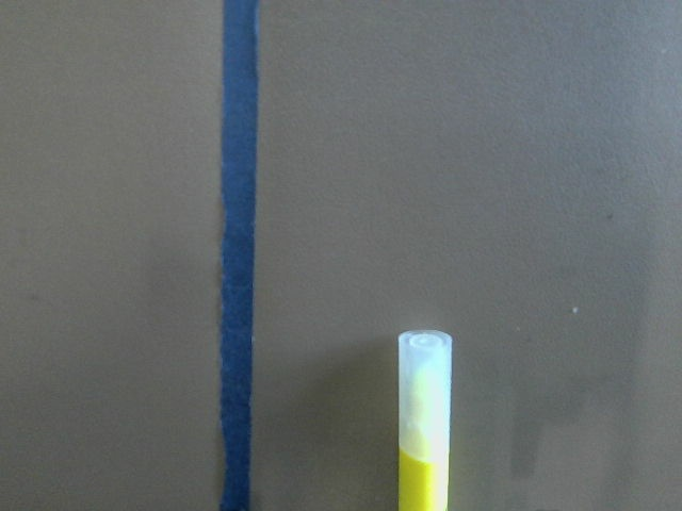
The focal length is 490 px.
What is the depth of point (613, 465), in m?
0.162
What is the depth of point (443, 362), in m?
0.147
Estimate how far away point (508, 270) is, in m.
0.149
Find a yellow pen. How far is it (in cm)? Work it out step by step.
Position in the image: (424, 350)
Opposite edges: (399, 420), (449, 420)
Size in pixels = 449 - 399 = 50 px
Physical size ≈ 1.5 cm
Distance from the camera = focal length · physical size / size in pixels = 490 · 1.5 / 50 = 14.7 cm
